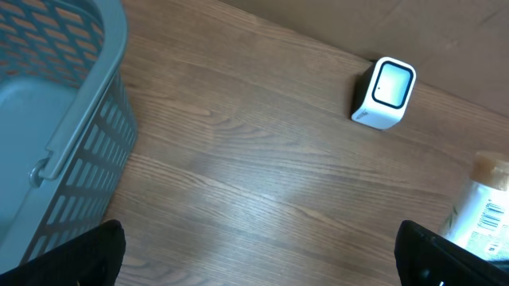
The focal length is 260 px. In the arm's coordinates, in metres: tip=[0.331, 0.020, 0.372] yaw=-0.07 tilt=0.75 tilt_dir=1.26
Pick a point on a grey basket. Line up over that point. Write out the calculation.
Grey basket: pixel (67, 121)
Spot straight below the gripper: (208, 218)
Error right in the image ≈ -0.121 m
Error up in the image ≈ 0.074 m
Image right, in the arm's axes = (cos(yaw), sin(yaw)) = (cos(-0.07), sin(-0.07)) = (0.998, -0.070)
Image up, in the arm's axes = (-sin(yaw), cos(yaw)) = (0.070, 0.998)
Move = error right × image right + error up × image up = -0.121 × (0.998, -0.070) + 0.074 × (0.070, 0.998) = (-0.116, 0.082) m
New position = tip + move = (0.331, 0.020) + (-0.116, 0.082) = (0.215, 0.102) m
Length of the move = √((-0.116)² + 0.082²) = 0.142 m
Lined up already (within 0.02 m)? 0.142 ≥ 0.02, so no
